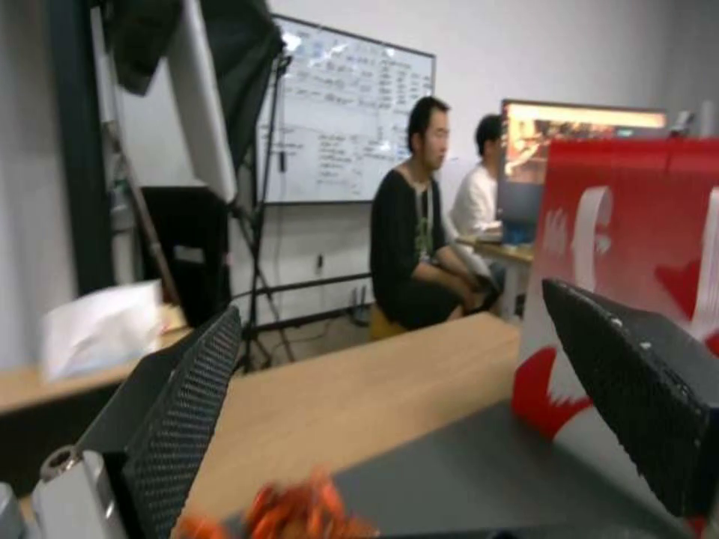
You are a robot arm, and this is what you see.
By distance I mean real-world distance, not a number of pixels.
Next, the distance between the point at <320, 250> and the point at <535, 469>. About 261.4 centimeters
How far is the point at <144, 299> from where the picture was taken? About 46.5 centimeters
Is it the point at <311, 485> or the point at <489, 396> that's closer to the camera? The point at <311, 485>
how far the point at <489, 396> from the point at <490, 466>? About 14.5 centimeters
